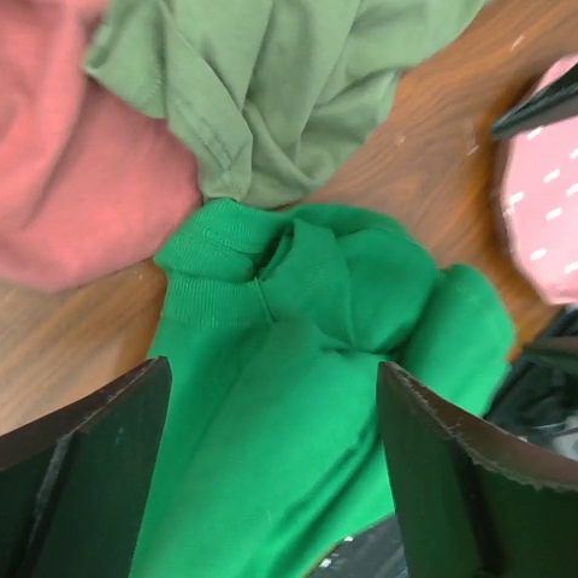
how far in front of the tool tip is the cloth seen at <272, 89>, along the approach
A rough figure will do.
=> 13 cm
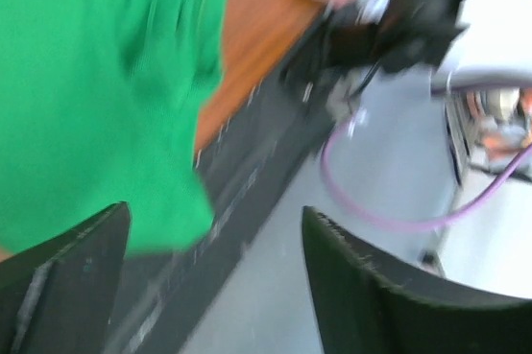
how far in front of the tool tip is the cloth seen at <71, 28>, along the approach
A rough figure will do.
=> 12 cm
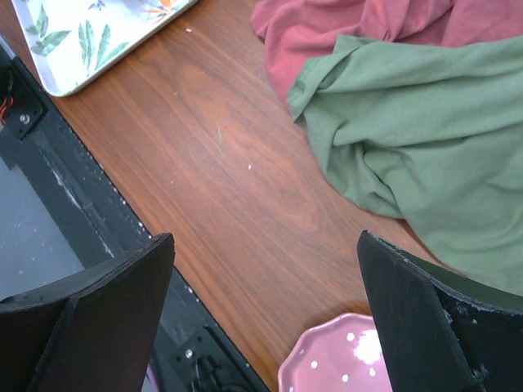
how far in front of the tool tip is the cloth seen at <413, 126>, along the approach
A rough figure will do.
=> 14 cm
